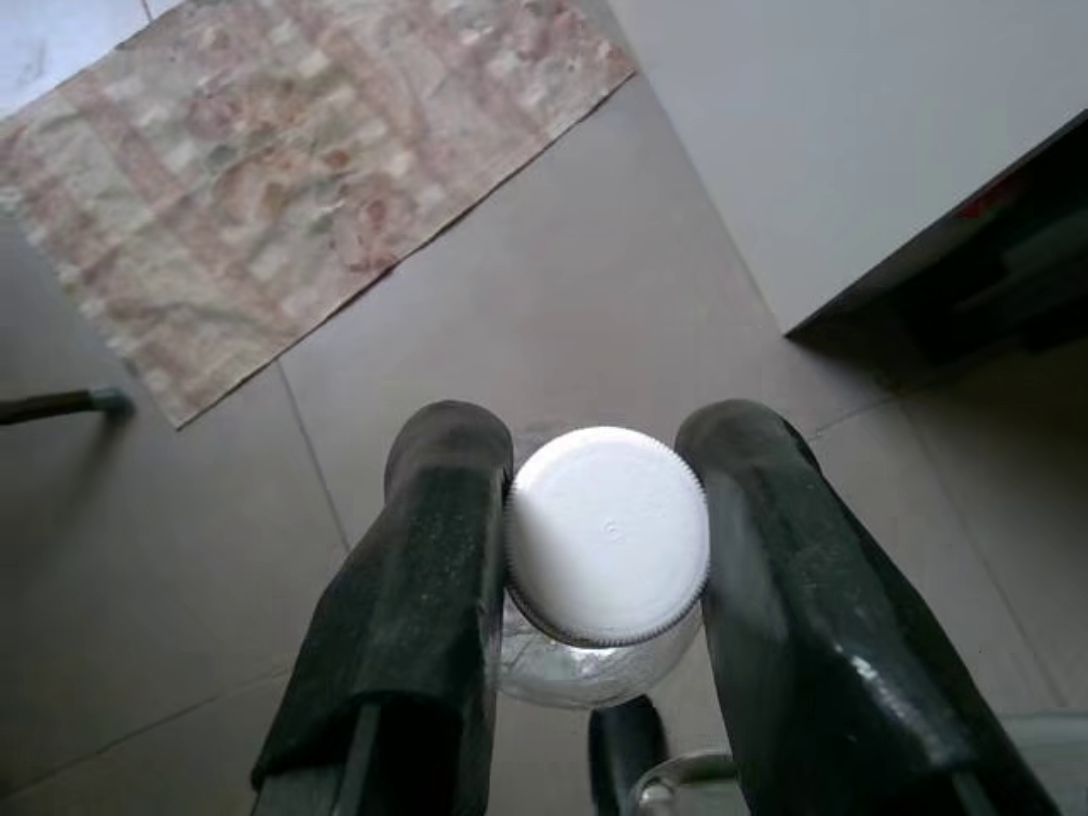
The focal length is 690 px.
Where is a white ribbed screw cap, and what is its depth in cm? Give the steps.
Location: (606, 538)
Edges: (606, 427), (606, 645)
Size in pixels = 645 − 427 = 218 px
Real size ≈ 2.7 cm
Depth = focal length × real size / size in pixels = 690 × 2.7 / 218 = 8.5 cm
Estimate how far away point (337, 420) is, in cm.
70.8
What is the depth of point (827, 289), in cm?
61.9
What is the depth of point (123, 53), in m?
0.759
